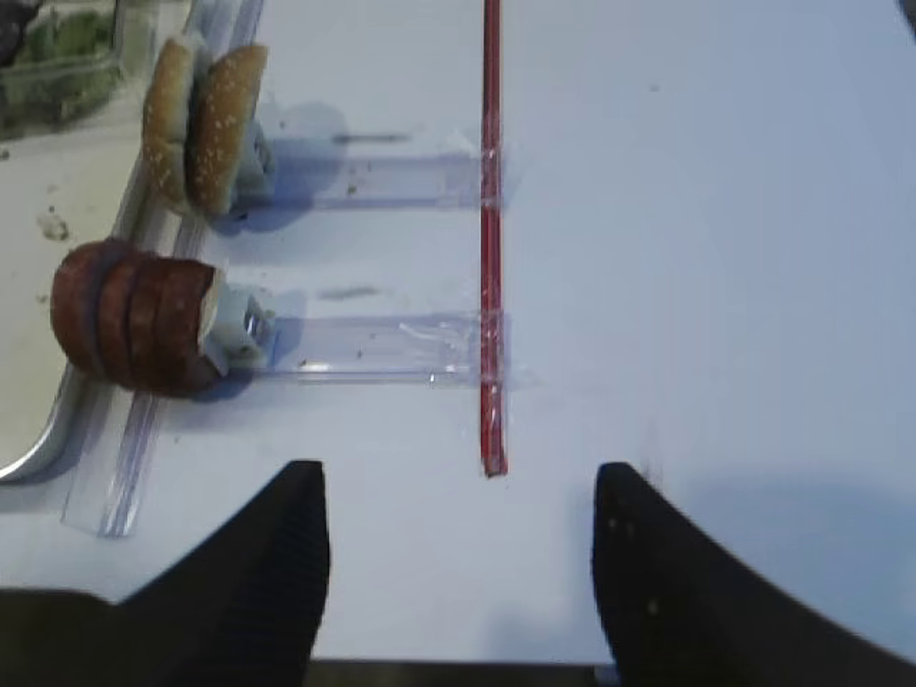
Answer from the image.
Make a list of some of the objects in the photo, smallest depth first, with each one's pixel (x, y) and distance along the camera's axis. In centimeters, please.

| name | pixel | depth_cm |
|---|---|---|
| clear plastic strip | [103, 497] | 31.7 |
| sesame burger bun | [183, 60] | 31.8 |
| red strip | [491, 428] | 32.5 |
| sesame burger bun | [232, 163] | 32.8 |
| clear plastic strip | [438, 349] | 34.5 |
| clear plastic strip | [438, 181] | 40.0 |
| clear plastic container | [66, 65] | 41.8 |

